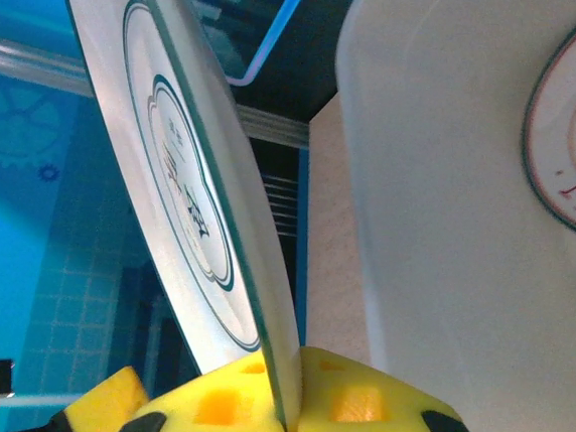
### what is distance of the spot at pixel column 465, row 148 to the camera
approximately 29 cm

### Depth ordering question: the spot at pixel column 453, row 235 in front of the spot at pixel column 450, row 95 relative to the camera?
yes

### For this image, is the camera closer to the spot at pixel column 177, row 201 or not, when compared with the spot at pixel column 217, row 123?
no

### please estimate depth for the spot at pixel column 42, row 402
approximately 53 cm

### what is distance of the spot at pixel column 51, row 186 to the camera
approximately 61 cm

